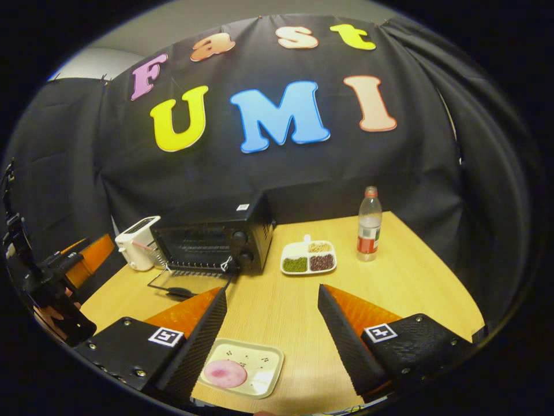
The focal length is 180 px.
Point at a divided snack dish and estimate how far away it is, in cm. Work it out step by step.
Pixel: (307, 256)
Edges: (281, 256), (335, 252)
Size in the image = sqrt((335 - 281)^2 + (256 - 252)^2) = 54 px
True size ≈ 15.9 cm
Distance from the camera = focal length * true size / size in the image = 180 * 15.9 / 54 = 53.0 cm
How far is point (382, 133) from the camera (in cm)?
55.9
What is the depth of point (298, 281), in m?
0.434
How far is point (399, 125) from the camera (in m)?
0.528
